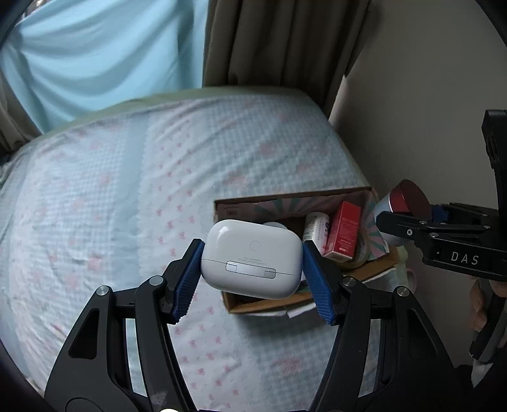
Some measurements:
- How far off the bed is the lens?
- 370 millimetres
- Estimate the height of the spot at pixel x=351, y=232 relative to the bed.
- 84 millimetres
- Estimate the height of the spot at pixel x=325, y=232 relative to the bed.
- 46 millimetres
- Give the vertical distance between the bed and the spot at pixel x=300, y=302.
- 92 millimetres
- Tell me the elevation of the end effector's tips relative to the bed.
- 240 millimetres
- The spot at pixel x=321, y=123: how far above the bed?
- 0 millimetres
